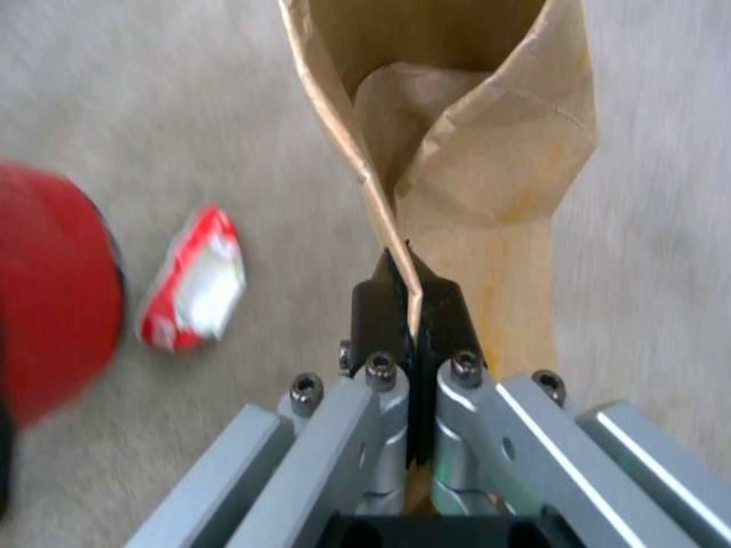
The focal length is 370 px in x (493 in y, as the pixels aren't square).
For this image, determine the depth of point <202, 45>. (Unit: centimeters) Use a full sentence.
The scene depth at point <202, 45> is 67.5 cm.
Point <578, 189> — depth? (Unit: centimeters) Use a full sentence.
As far as I can tell, point <578, 189> is 53.6 cm from the camera.
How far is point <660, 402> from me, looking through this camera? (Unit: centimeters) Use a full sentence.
The camera is separated from point <660, 402> by 43.9 cm.
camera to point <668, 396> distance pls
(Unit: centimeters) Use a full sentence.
Point <668, 396> sits 44.1 cm from the camera.
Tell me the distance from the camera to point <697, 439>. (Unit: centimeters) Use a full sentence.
Point <697, 439> lies at roughly 42.4 cm from the camera.
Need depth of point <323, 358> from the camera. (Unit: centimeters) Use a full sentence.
The camera is separated from point <323, 358> by 47.6 cm.
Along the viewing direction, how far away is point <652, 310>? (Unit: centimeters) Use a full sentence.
Seen from the camera, point <652, 310> lies at a depth of 47.6 cm.
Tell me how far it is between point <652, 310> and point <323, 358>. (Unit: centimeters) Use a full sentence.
The distance separating point <652, 310> and point <323, 358> is roughly 42.6 cm.
